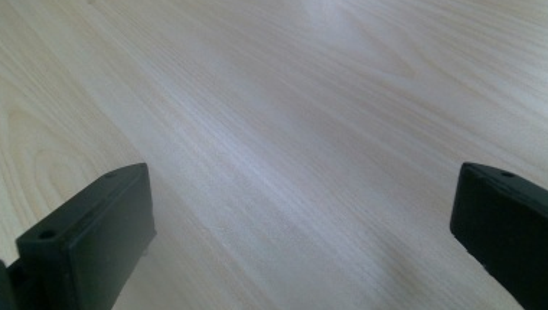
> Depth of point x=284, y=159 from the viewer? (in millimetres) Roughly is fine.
146 millimeters
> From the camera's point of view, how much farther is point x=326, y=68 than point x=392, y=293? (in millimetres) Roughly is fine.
58 millimeters
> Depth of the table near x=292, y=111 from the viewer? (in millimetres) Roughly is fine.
159 millimeters
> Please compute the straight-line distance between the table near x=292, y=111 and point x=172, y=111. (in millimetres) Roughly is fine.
63 millimeters
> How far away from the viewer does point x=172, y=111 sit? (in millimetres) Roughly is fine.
164 millimeters
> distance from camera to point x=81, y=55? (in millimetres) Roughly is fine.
191 millimeters
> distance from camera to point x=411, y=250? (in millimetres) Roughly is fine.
122 millimeters
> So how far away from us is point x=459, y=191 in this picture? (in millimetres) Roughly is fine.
88 millimeters
